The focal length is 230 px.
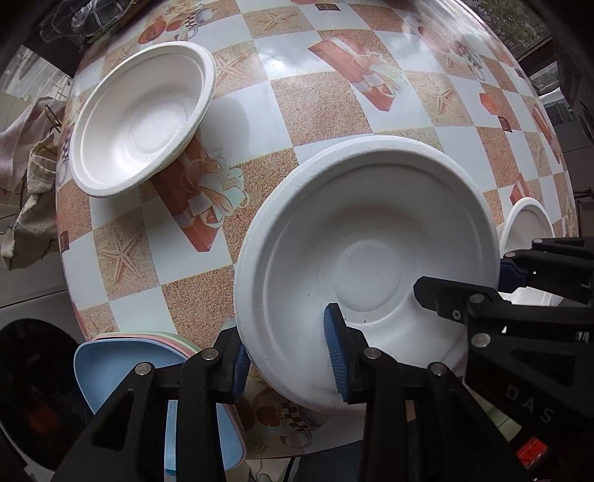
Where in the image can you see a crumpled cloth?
(41, 181)

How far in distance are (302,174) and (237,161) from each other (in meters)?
0.085

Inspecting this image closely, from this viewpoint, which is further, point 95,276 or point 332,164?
point 95,276

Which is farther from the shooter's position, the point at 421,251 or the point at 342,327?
the point at 421,251

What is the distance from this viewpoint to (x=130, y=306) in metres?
0.150

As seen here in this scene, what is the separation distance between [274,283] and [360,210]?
0.056 metres

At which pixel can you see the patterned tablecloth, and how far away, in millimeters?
(315,104), 143 millimeters

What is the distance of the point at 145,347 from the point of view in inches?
5.31

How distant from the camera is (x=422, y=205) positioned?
0.101 m

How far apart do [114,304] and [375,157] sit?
8.40 inches

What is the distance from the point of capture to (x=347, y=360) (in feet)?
0.240

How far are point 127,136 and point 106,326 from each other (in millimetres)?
171

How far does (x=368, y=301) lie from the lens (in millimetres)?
126

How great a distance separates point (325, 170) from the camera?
81 mm

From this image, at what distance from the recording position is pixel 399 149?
0.077 m

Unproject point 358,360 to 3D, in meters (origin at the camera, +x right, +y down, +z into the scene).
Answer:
(0.024, 0.039, 0.073)

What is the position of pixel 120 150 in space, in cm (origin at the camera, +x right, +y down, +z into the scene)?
(-15.0, -8.9, 14.3)

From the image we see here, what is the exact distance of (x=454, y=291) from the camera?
8.3 centimetres

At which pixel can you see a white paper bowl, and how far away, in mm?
(371,256), 122 mm

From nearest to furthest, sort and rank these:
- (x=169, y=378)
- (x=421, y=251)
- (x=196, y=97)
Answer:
(x=169, y=378) < (x=421, y=251) < (x=196, y=97)
